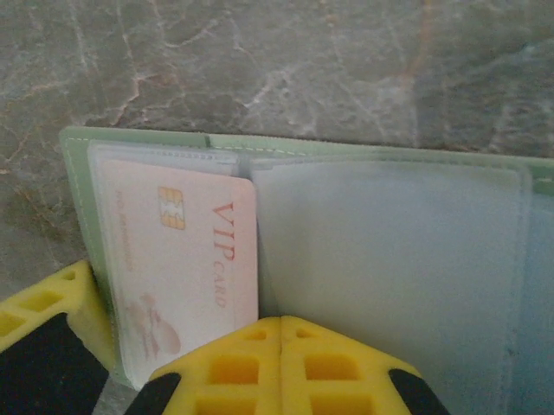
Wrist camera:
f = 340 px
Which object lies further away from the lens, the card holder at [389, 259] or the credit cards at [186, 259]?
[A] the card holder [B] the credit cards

B

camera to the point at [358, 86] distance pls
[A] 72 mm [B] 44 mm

A

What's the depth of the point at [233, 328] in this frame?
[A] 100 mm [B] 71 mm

A

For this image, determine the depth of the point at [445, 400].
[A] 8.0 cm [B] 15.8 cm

A

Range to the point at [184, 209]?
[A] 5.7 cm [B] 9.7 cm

B

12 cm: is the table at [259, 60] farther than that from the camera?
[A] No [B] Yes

A

